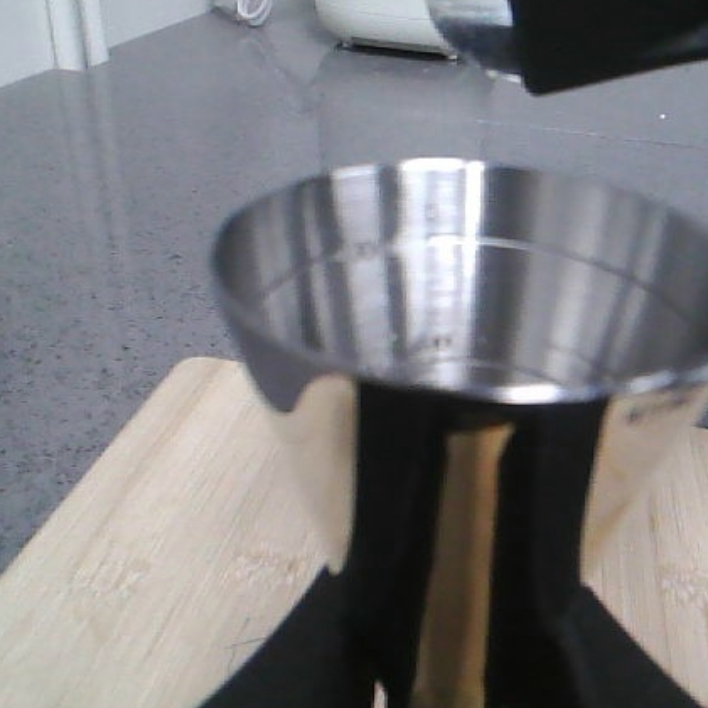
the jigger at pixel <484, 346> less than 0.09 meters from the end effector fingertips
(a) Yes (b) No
a
